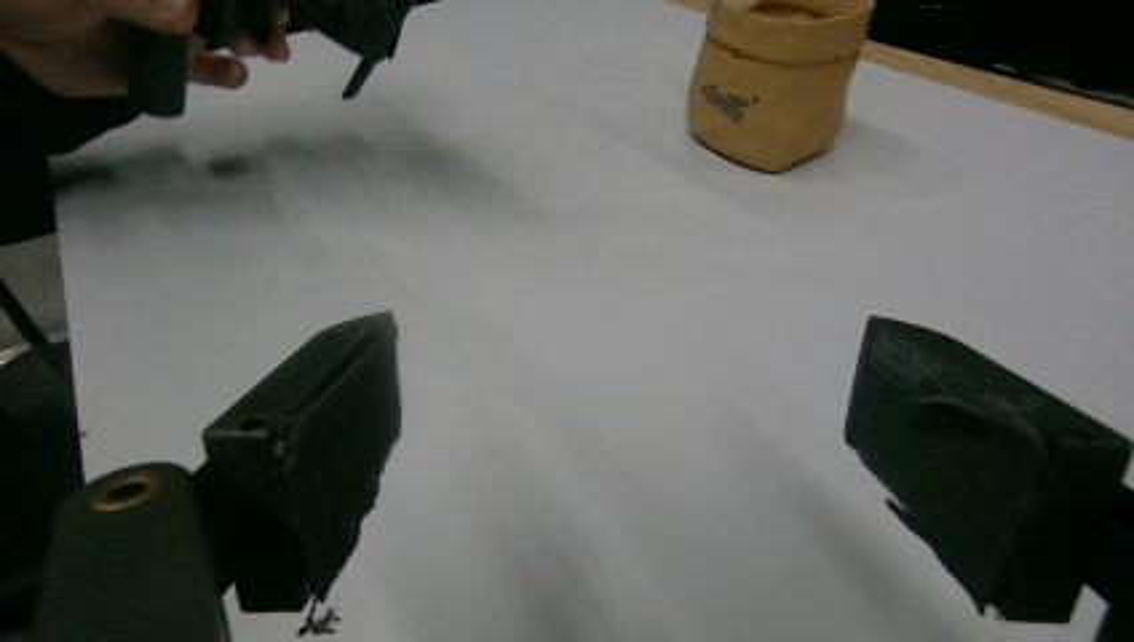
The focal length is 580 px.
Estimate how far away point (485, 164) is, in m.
0.335
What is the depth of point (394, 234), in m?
0.290
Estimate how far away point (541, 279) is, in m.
0.258
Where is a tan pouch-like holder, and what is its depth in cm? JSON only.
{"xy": [782, 46], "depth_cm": 26.7}
